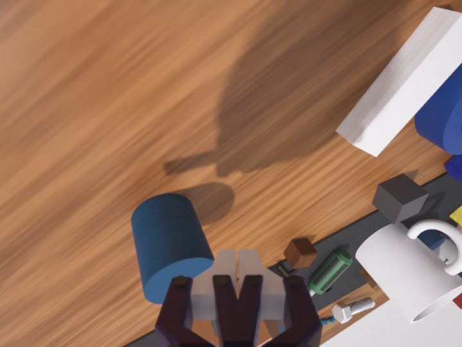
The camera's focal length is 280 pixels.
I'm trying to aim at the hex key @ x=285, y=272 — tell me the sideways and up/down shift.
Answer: 0.049 meters to the right and 0.117 meters down.
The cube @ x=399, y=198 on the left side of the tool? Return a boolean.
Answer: False
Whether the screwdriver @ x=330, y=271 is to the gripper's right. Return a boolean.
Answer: True
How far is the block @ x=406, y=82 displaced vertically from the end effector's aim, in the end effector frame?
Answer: 0.066 meters up.
